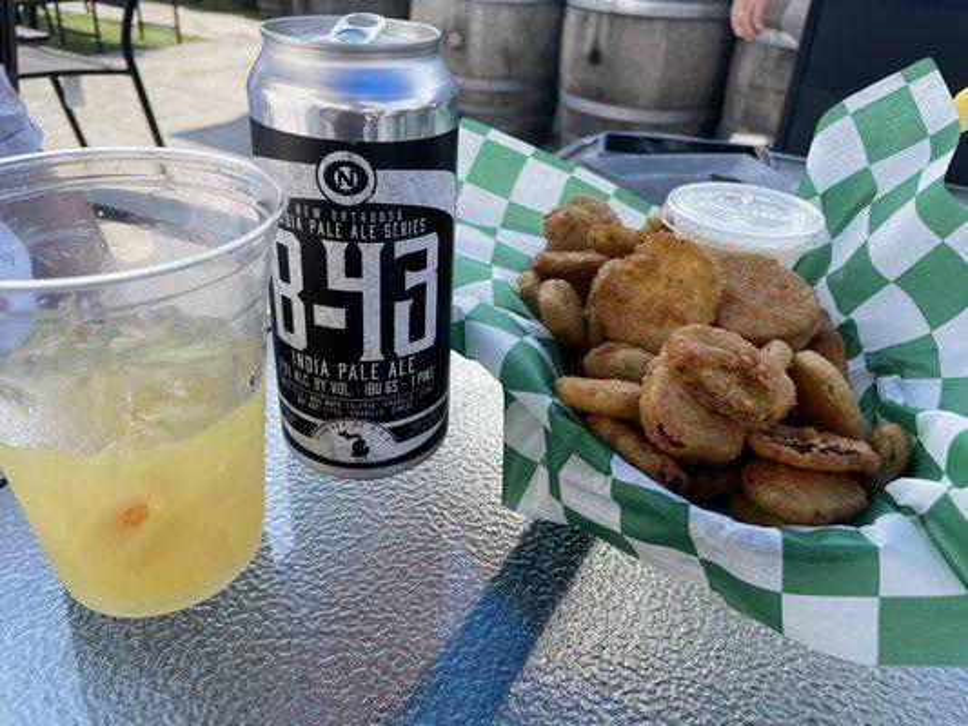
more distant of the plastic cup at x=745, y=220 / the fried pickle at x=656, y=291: The plastic cup
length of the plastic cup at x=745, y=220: 0.07 metres
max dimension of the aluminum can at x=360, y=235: 0.14 metres
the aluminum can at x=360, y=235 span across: 0.05 metres
